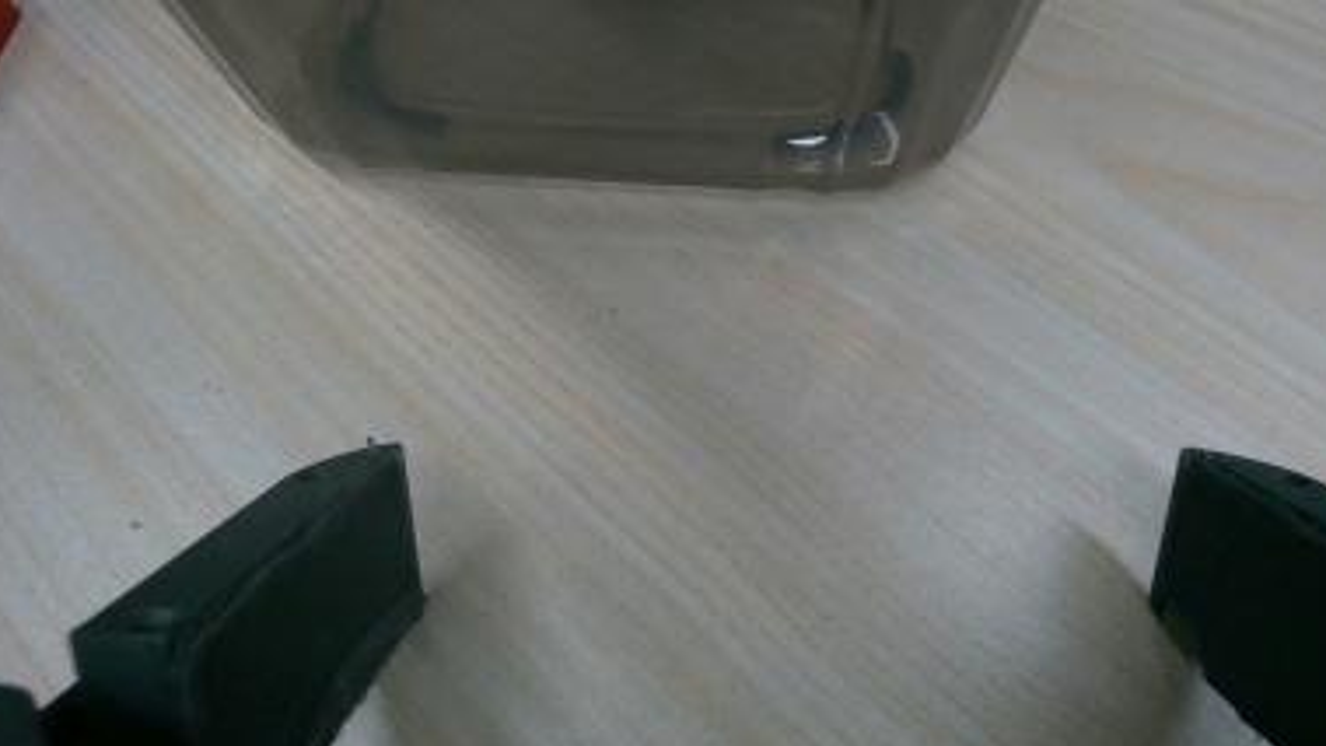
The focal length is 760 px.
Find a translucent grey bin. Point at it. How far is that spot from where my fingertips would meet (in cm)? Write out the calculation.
Where the fingertips would meet: pixel (776, 464), depth ~ 11.2 cm
Translucent grey bin: pixel (813, 96), depth ~ 13.8 cm
Forward = object depth - fingertip depth = 13.8 - 11.2 = 2.6 cm
Right of the fingertips ~ 0.9 cm
Down from the fingertips ~ -6.5 cm
Distance = sqrt(forward**2 + right**2 + down**2) = sqrt(2.6**2 + 0.9**2 + (-6.5)**2) = 7.1 cm
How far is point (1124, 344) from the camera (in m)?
0.12
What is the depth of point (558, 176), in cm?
13.1
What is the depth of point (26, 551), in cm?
10.1
